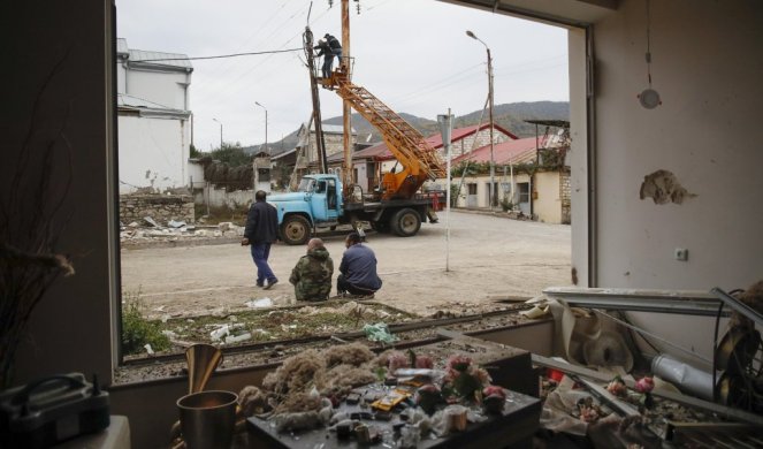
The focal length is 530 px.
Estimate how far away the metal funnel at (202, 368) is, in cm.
283.4
